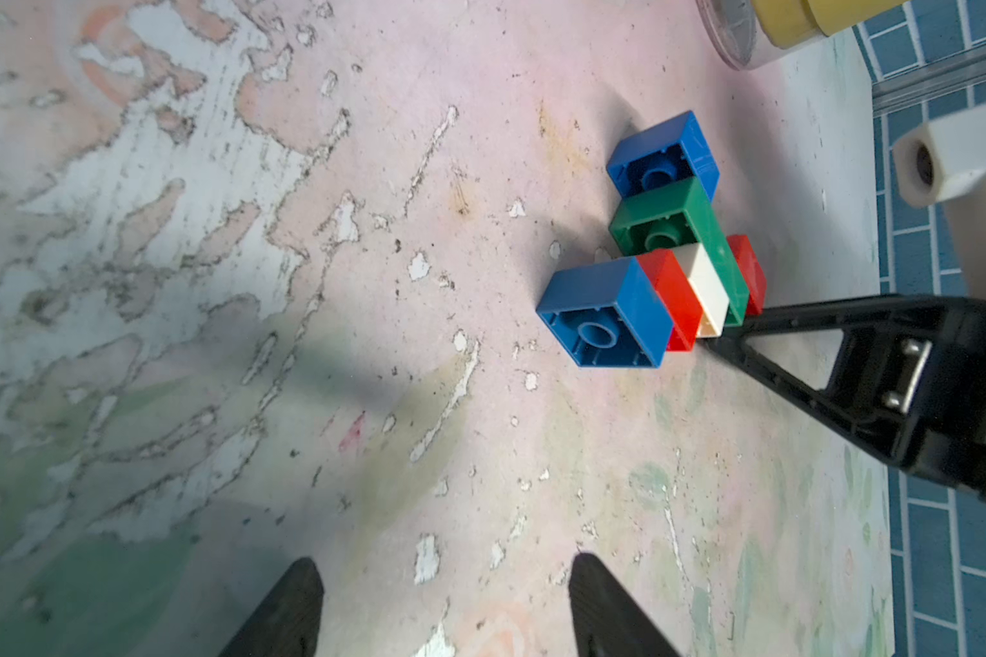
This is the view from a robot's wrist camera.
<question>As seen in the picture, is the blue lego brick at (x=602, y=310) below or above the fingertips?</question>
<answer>Above</answer>
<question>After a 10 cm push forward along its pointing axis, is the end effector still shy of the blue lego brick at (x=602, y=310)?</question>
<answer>No</answer>
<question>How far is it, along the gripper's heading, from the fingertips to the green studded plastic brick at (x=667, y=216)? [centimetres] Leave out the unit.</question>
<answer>10.7</answer>
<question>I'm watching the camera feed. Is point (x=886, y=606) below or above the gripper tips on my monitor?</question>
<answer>Below</answer>
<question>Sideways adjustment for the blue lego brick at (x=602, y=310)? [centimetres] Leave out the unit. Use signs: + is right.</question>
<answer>5.3</answer>
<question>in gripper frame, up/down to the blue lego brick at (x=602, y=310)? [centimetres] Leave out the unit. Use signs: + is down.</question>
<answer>-2.3</answer>
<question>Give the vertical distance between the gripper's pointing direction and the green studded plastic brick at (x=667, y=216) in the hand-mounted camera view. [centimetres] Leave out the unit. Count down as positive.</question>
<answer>-4.3</answer>
